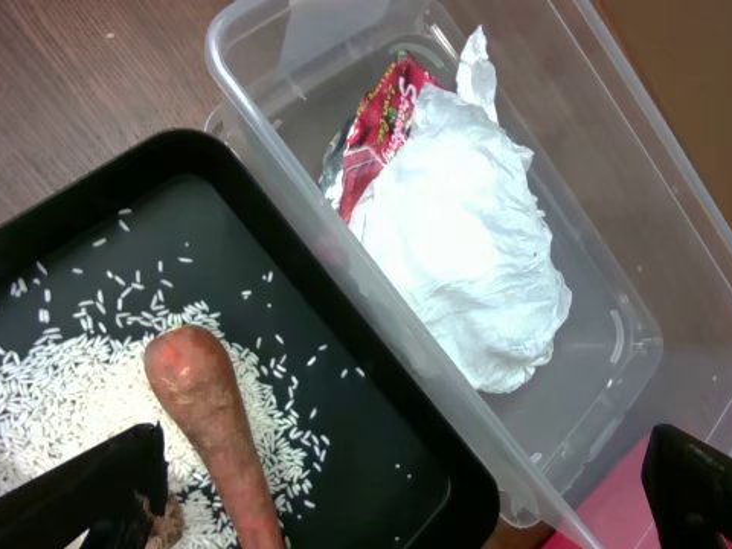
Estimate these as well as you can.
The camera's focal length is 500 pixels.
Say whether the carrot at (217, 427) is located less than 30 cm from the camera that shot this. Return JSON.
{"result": true}
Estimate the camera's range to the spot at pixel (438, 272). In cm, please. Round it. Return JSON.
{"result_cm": 27}
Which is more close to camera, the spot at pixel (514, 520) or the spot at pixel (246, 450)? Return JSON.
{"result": "spot at pixel (246, 450)"}
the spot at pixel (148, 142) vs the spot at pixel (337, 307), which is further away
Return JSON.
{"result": "spot at pixel (337, 307)"}
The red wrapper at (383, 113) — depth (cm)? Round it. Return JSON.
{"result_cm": 30}
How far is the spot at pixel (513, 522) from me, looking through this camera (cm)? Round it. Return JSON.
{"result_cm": 31}
